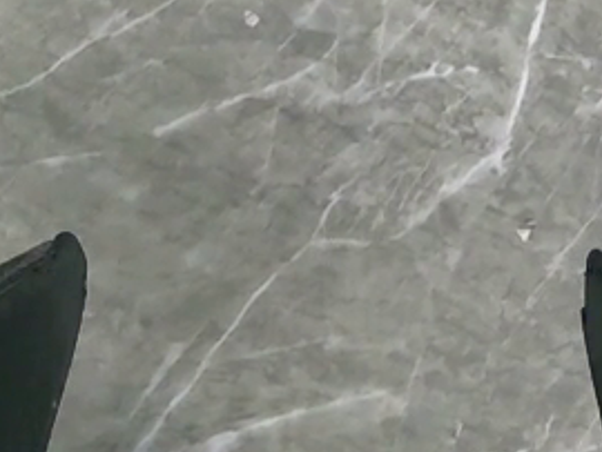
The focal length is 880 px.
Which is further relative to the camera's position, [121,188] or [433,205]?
[433,205]

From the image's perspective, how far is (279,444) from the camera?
1.238 feet

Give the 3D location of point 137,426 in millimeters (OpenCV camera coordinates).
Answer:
(-63, 77, 350)

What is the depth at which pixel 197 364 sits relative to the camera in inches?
14.21

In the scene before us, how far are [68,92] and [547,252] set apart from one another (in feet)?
0.823

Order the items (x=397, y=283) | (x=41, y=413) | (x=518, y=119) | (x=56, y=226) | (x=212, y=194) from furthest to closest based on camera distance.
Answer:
(x=518, y=119) → (x=397, y=283) → (x=212, y=194) → (x=56, y=226) → (x=41, y=413)

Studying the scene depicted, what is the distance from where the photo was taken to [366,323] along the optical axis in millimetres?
397

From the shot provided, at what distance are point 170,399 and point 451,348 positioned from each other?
5.45 inches

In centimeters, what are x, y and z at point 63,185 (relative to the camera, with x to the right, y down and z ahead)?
(-8.9, -1.6, 33.7)

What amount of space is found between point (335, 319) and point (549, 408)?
5.33 inches

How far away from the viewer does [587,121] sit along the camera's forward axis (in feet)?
1.517

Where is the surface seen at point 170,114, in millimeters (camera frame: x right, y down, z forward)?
(-52, -45, 356)

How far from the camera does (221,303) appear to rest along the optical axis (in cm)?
36.6

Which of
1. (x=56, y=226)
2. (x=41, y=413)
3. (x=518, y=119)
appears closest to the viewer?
(x=41, y=413)

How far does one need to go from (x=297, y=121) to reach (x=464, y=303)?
4.83 inches

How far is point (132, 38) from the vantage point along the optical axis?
0.349 metres

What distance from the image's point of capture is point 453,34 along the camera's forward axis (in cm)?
42.2

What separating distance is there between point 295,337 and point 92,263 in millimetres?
93

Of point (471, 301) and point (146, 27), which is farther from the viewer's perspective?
point (471, 301)

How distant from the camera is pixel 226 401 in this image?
1.202 ft

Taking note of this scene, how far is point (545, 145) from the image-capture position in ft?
1.468

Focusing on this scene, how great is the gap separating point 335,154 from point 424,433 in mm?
136

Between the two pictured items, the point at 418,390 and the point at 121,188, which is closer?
the point at 121,188
